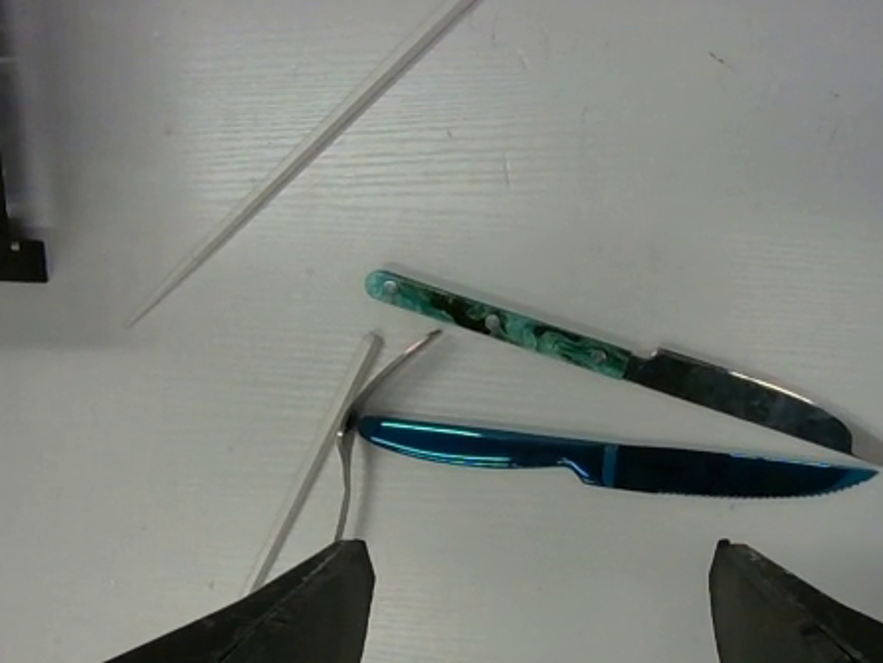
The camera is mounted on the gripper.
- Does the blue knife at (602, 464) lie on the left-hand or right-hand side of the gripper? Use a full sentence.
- To line up with the blue knife at (602, 464), the gripper must shift right.
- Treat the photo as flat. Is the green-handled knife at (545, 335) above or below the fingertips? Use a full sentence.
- The green-handled knife at (545, 335) appears above the fingertips in the photo.
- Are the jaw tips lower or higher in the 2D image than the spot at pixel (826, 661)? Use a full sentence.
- In the 2D image, the jaw tips appear higher than the spot at pixel (826, 661).
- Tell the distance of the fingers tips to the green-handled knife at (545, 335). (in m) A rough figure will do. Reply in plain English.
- Distance from the fingertips to the green-handled knife at (545, 335): 0.18 m.
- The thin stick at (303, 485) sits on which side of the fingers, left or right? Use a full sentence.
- Relative to the gripper, the thin stick at (303, 485) is on the left.
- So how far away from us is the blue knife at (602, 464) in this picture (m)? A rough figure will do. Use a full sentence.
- The range from the camera to the blue knife at (602, 464) is 0.33 m.
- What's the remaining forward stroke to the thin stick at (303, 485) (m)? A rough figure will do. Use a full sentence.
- The axial distance from the jaws to the thin stick at (303, 485) is 0.14 m.
